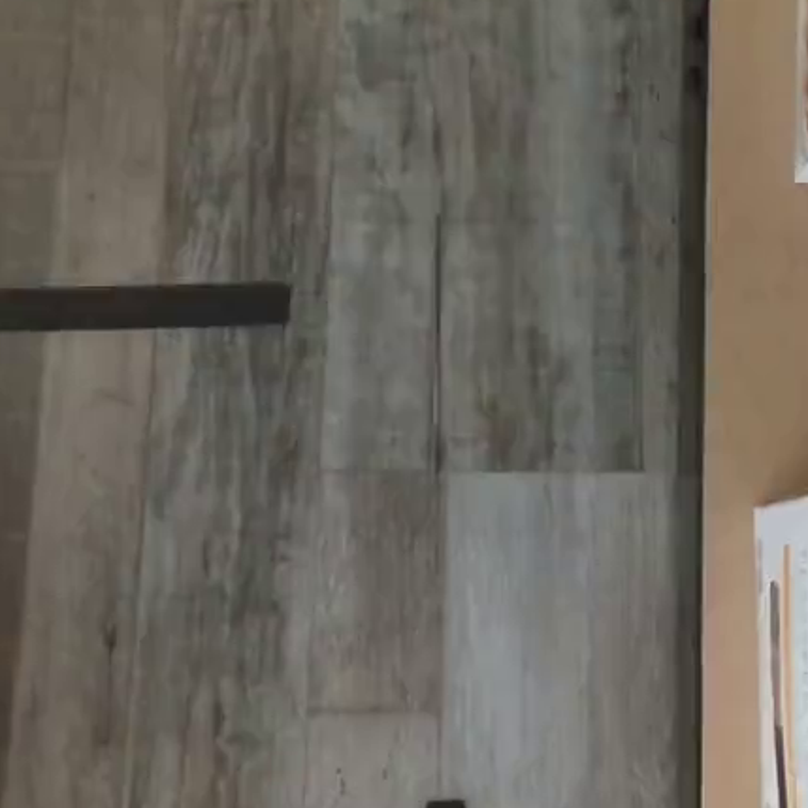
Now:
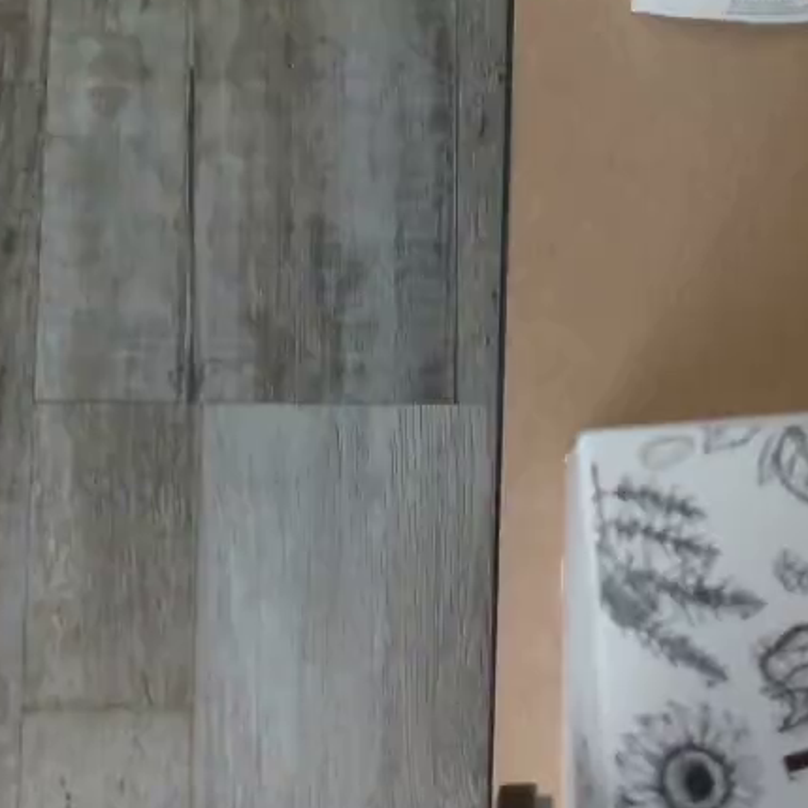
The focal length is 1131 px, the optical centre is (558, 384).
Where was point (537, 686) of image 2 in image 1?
[736, 682]
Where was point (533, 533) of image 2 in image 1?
[730, 567]
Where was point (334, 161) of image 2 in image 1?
[545, 285]
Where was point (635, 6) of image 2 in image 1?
[798, 179]
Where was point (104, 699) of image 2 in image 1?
[372, 704]
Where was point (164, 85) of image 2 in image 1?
[418, 229]
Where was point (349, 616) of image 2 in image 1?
[561, 640]
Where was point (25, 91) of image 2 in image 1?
[313, 234]
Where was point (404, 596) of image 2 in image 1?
[603, 624]
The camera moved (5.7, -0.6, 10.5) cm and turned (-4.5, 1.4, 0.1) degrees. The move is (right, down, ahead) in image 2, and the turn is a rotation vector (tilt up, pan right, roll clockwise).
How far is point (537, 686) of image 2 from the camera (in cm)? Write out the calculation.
In image 1: (736, 682)
Lens distortion: small
Corrected for the turn = (736, 682) rotated by (4.5, -1.4, -0.1) degrees = (705, 588)
Shift in x = 705 − 537 = 168 px
Pixels from centre = 705 − 558 = 147 px
Depth = (focal length × move right − pixels from centre × move ahead) ÷ shift = (1131 × 5.7 − 147 × 10.5) ÷ 168 = (6446.7 − 1543.5) ÷ 168 = 4903.2 ÷ 168 = 29.2 cm
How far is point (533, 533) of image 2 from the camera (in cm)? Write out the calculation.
In image 1: (730, 567)
Lens distortion: small
Corrected for the turn = (730, 567) rotated by (4.5, -1.4, -0.1) degrees = (701, 476)
Shift in x = 701 − 533 = 168 px
Pixels from centre = 701 − 558 = 143 px
Depth = (focal length × move right − pixels from centre × move ahead) ÷ shift = (1131 × 5.7 − 143 × 10.5) ÷ 168 = (6446.7 − 1501.5) ÷ 168 = 4945.2 ÷ 168 = 29.4 cm
